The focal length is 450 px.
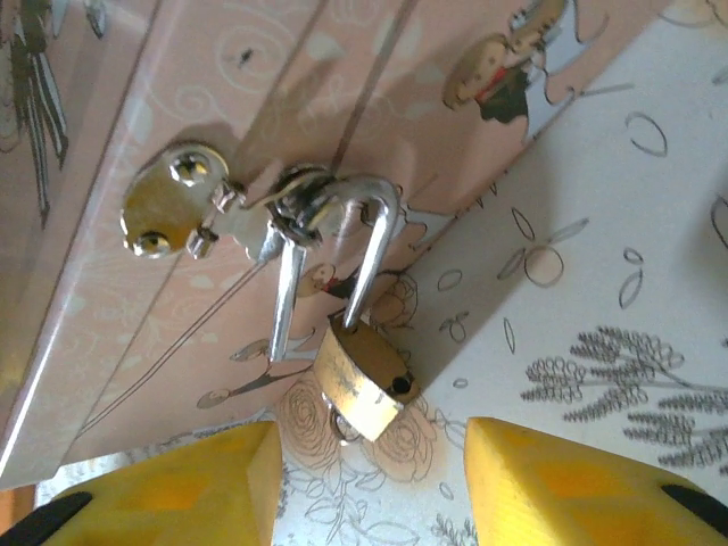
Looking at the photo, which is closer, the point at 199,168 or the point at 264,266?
the point at 199,168

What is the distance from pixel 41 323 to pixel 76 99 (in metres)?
0.04

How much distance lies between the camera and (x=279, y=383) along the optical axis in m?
0.16

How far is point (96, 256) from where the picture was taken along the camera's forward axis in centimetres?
6.9

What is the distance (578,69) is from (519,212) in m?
0.03

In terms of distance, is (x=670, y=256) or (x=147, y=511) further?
(x=670, y=256)

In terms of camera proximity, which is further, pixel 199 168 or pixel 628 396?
pixel 628 396

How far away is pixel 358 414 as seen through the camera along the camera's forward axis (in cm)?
12.1

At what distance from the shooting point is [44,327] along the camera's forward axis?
0.258 feet

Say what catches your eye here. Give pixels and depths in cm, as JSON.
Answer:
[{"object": "small brass padlock", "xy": [362, 387], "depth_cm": 11.6}, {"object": "hasp", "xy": [171, 204], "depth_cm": 6.7}, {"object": "pink box", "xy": [228, 104], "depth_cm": 5.9}]

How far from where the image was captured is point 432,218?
113 mm

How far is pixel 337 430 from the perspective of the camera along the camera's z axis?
14.8cm

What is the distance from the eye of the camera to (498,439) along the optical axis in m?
0.08

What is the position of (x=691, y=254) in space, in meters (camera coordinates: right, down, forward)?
(0.062, -0.004, 0.084)

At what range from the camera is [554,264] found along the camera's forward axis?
102 mm

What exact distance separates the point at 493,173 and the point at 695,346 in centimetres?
5.6

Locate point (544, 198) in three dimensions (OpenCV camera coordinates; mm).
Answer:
(42, -17, 104)

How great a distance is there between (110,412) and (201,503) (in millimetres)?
67
